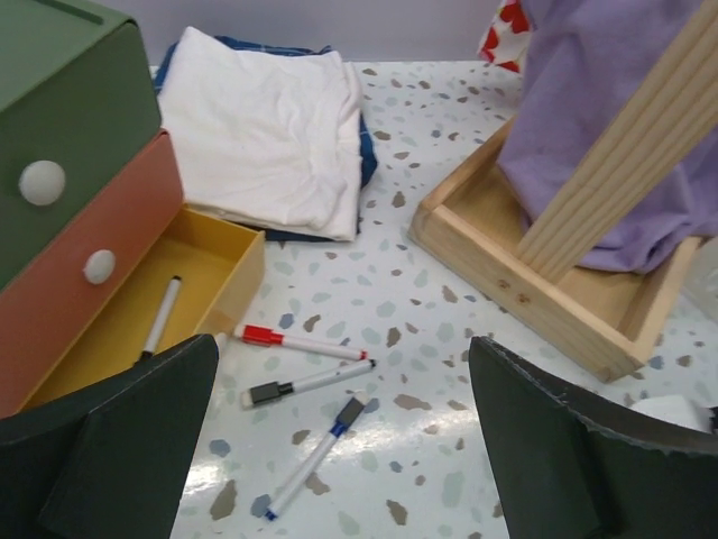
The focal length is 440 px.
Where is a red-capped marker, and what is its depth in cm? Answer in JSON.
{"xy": [260, 336], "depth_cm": 36.4}
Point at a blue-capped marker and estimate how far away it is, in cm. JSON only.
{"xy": [355, 407], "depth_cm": 34.3}
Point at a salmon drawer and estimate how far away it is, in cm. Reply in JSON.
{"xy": [53, 300], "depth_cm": 24.1}
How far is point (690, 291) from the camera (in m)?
0.463
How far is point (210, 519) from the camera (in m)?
0.299
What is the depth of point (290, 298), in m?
0.399
